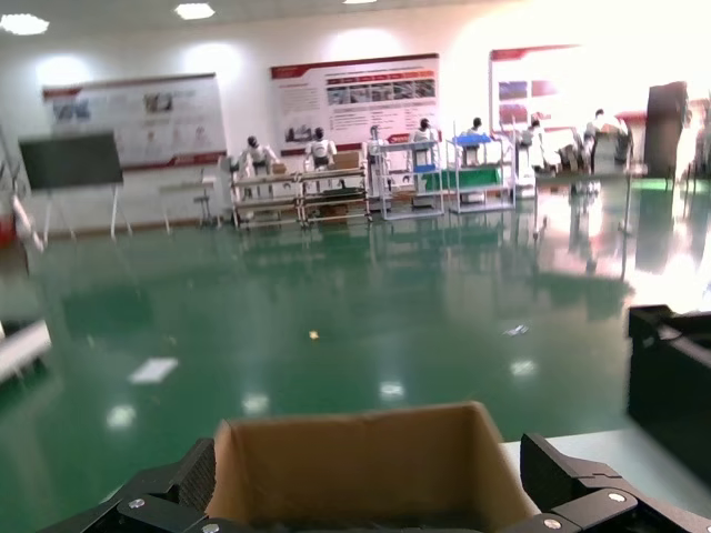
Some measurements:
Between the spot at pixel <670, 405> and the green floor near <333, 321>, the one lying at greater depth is the green floor near <333, 321>.
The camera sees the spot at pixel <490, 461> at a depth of 36 centimeters.
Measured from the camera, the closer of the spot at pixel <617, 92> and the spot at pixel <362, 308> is the spot at pixel <362, 308>.
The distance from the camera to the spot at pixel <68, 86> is 635 centimeters.
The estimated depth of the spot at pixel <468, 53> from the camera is 647 centimeters.
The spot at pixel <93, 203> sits 668 centimeters from the camera.
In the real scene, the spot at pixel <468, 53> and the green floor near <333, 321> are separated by 519 centimeters, point to point.
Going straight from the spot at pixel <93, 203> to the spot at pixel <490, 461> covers 762 centimeters.
